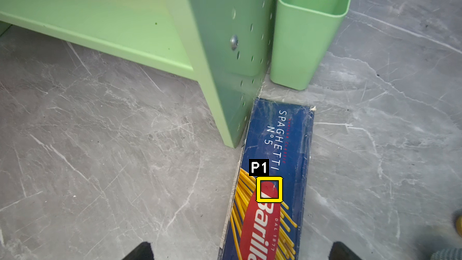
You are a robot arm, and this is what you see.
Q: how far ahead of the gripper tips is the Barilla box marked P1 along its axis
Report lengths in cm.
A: 7.2
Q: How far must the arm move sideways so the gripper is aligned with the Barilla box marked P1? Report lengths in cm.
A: 2.7 to the right
